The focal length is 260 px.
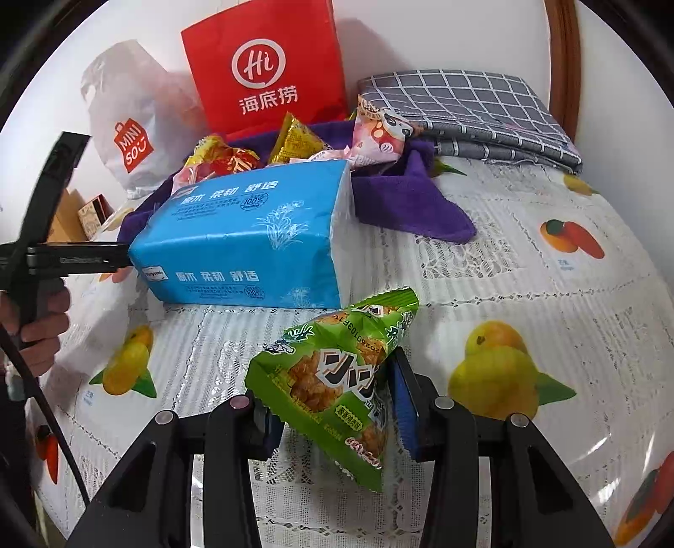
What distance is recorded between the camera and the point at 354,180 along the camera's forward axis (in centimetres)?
18.4

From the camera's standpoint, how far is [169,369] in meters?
0.136

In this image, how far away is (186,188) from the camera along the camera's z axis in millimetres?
179

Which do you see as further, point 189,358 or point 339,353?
point 189,358

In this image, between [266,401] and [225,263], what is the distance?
0.300ft

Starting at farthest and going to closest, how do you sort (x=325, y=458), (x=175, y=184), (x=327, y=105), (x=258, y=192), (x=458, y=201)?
1. (x=327, y=105)
2. (x=175, y=184)
3. (x=458, y=201)
4. (x=258, y=192)
5. (x=325, y=458)

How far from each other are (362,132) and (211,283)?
0.623 feet

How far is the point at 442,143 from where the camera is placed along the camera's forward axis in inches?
10.35

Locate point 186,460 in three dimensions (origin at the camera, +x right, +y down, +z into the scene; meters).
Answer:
(-0.050, 0.056, 0.058)

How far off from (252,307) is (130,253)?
0.104 metres

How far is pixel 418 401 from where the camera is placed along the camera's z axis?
77 millimetres

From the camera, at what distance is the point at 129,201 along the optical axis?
1.283ft

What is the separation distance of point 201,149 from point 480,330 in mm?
350

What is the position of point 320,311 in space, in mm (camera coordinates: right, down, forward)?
(-13, 14, 153)

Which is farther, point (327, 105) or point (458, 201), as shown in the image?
point (327, 105)

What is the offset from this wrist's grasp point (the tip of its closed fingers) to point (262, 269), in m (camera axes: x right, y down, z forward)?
(-0.044, -0.046, 0.005)

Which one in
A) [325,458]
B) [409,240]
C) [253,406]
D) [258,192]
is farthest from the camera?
[409,240]

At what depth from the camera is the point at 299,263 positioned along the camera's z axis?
128mm

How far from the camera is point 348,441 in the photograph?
0.074 m

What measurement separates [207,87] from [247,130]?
10.9 cm

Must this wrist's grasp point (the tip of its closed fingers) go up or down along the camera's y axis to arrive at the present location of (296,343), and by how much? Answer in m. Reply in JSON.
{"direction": "up", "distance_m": 0.018}

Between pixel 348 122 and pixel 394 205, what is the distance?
22.0 cm

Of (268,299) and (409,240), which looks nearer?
(268,299)

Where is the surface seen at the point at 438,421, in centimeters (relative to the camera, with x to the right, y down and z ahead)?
(3.0, 4.2, 7.0)

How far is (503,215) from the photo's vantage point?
0.194 m

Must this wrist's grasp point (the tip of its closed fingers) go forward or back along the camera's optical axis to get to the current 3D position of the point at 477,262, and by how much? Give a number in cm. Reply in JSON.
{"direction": "forward", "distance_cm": 3.3}

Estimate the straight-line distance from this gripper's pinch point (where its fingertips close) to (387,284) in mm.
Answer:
57
